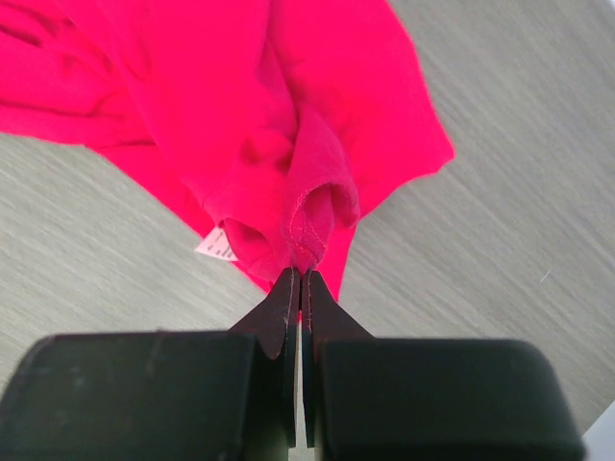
The surface at (x=589, y=69) is at a depth of 32.4cm.
The surface at (x=456, y=186) appears at a camera distance of 32.3cm.
Relative to the camera, the surface at (x=191, y=72) sits at a depth of 24.0cm.
Measured from the camera, the surface at (x=573, y=337) is 37.9cm away.
The real-world distance between the surface at (x=456, y=186) and the surface at (x=589, y=69) is approximately 15.5cm.
Of the surface at (x=9, y=111) and the surface at (x=451, y=264), the one farther from the camera is the surface at (x=451, y=264).
